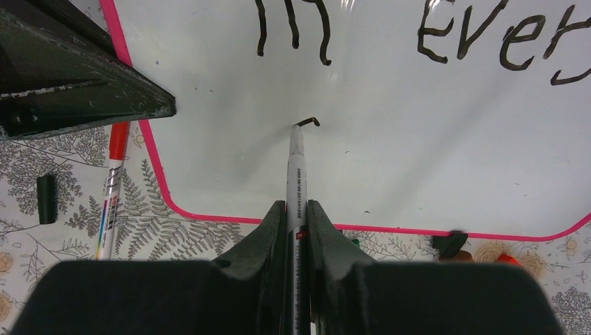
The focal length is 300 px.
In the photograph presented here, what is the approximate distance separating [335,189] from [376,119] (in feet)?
0.223

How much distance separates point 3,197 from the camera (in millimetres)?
262

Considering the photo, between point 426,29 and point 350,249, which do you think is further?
point 426,29

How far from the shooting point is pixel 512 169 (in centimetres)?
21.6

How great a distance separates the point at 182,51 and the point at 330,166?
117 mm

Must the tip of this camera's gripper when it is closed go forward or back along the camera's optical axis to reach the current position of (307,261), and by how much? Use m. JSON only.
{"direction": "back", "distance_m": 0.041}

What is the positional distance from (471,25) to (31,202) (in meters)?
0.356

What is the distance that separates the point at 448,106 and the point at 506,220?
0.145 meters

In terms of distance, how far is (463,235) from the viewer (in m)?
0.265

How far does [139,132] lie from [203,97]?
13.3cm

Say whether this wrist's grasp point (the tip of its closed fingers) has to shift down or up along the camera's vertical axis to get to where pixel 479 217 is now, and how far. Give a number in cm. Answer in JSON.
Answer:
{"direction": "down", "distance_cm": 2.1}

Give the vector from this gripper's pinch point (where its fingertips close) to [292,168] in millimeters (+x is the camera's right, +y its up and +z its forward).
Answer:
(-2, 20, 11)

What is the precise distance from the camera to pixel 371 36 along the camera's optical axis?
0.149 metres

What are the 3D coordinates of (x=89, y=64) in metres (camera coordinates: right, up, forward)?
(-0.103, 0.052, 0.147)

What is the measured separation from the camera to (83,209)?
26.8cm

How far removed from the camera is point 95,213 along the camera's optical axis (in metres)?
0.269

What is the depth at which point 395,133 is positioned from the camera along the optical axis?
0.194 meters

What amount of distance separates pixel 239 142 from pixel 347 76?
0.081m

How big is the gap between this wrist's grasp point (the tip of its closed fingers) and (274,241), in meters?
0.057

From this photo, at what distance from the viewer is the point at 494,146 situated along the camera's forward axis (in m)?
0.200

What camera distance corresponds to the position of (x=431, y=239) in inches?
11.60

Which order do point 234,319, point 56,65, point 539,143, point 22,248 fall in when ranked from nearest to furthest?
point 234,319 → point 56,65 → point 539,143 → point 22,248

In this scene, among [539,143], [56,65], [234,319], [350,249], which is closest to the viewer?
[234,319]

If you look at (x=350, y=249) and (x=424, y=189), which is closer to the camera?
(x=350, y=249)

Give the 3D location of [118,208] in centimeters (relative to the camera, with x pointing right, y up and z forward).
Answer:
(-16.3, -3.4, 27.1)

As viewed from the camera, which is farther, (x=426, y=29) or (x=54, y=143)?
(x=54, y=143)

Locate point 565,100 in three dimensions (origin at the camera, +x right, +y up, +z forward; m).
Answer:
(0.157, 0.041, 0.175)
